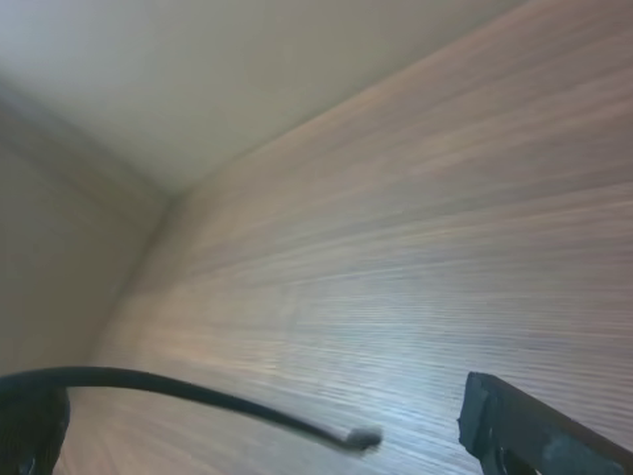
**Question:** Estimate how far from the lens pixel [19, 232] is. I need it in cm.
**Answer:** 79.2

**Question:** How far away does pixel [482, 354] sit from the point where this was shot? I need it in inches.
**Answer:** 10.1

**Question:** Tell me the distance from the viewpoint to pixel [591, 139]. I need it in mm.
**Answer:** 285

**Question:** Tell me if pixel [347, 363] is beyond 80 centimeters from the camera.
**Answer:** no

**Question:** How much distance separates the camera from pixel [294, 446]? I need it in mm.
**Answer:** 318

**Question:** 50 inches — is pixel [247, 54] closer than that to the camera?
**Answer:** yes

